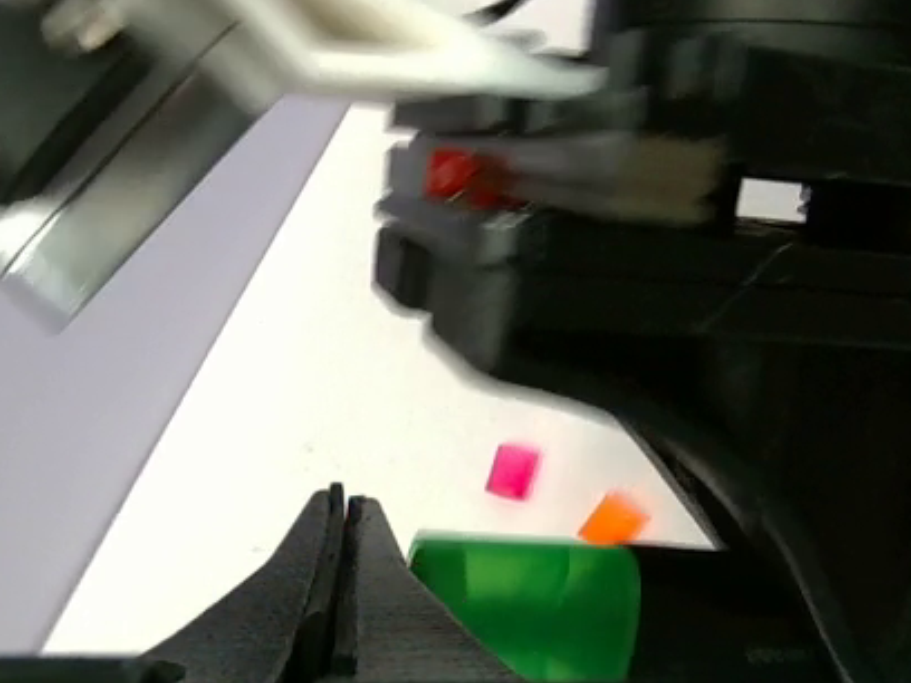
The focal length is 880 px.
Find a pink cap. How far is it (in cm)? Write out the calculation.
Position in the image: (514, 469)
Edge pixels: (506, 499), (521, 445)
Size in pixels = √((521 − 506)² + (499 − 445)²) = 56 px
Actual size ≈ 3.5 cm
Distance = focal length × actual size / size in pixels = 880 × 3.5 / 56 = 55.0 cm
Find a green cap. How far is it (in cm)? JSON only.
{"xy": [545, 603], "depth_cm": 12.5}
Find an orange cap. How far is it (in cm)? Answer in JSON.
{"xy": [612, 518], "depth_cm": 50.6}
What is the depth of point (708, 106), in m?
0.074
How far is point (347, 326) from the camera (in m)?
0.670
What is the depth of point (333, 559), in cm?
11.1
